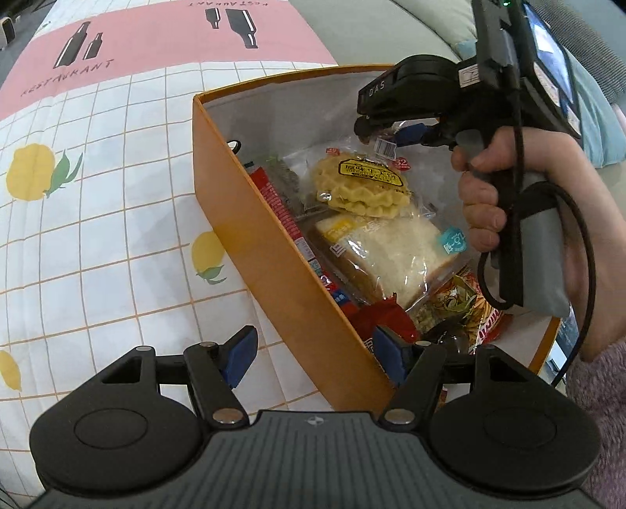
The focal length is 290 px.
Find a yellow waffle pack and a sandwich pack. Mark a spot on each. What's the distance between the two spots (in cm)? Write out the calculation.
Yellow waffle pack: pixel (362, 188), depth ≈ 24.0 cm
Sandwich pack: pixel (391, 251), depth ≈ 23.7 cm
Offset across the image ≈ 5.8 cm
Depth offset = 24.0 - 23.7 = 0.3 cm
Total distance = √(offset across the image² + depth offset²) = √(5.8² + 0.3²) = 5.8 cm
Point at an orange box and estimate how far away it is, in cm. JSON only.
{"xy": [274, 251], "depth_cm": 15.6}
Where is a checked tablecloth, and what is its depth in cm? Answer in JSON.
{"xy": [98, 219], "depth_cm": 20.5}
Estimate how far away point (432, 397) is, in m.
0.068
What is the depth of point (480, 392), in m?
0.063
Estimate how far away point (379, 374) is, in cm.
13.1
